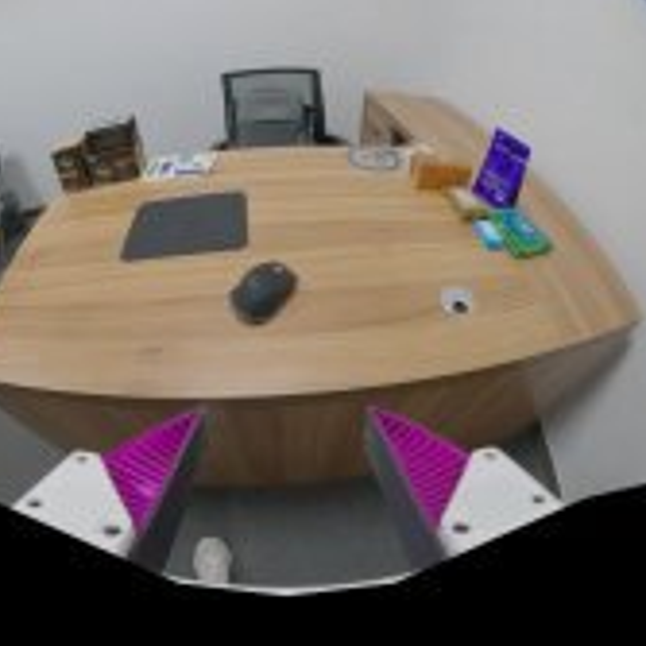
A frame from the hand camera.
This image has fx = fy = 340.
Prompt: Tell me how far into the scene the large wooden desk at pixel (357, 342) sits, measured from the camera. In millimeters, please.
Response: 493 mm

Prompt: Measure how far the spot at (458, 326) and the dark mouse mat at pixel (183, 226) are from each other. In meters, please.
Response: 0.553 m

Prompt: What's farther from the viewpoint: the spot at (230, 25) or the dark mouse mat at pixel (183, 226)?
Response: the spot at (230, 25)

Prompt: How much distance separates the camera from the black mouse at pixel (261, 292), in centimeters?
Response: 48.4 cm

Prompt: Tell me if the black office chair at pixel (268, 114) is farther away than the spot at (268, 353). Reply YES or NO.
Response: YES

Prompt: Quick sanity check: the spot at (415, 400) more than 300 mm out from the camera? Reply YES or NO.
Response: YES

